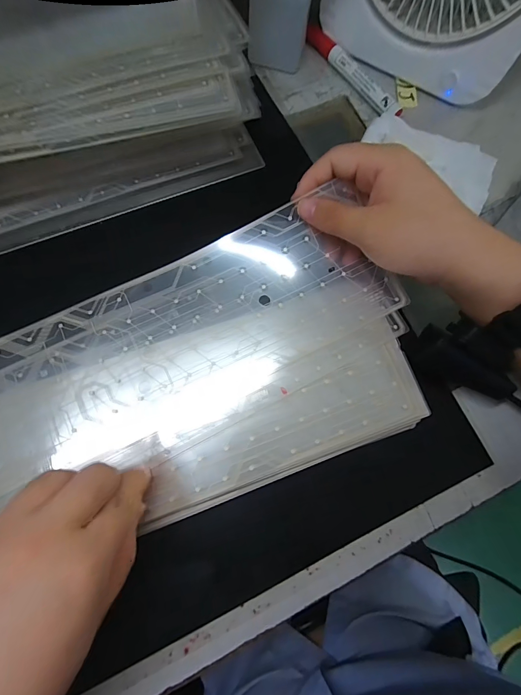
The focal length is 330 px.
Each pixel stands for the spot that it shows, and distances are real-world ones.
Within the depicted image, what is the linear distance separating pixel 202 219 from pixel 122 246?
0.501 feet

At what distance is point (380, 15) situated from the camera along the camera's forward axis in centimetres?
31.2

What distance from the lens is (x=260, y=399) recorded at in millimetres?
239

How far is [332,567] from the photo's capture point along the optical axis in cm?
23.2

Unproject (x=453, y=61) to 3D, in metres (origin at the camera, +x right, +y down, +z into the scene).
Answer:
(0.182, -0.270, 0.315)

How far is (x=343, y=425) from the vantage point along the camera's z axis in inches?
9.31

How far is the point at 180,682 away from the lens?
21.0 cm

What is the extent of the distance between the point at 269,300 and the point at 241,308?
0.02m

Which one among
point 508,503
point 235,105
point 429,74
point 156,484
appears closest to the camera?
point 156,484

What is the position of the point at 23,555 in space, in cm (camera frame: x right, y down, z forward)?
(-9.8, 8.6, 13.8)

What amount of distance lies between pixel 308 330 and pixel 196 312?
8.6 centimetres

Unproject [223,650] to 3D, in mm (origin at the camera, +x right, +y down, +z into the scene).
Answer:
(-24, 195, 215)

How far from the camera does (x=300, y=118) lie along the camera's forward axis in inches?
13.25

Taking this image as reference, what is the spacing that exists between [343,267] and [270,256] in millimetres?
58

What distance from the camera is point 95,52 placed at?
227mm

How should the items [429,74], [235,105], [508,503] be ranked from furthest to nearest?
[508,503]
[429,74]
[235,105]

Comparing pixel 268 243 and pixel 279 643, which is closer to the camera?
pixel 268 243

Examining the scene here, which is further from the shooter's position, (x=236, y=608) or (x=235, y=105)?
(x=235, y=105)

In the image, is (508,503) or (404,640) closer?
(404,640)

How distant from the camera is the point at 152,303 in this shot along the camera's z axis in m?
0.25

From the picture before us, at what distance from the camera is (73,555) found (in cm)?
14.3

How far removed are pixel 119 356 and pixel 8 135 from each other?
162 millimetres

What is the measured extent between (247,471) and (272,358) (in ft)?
0.26
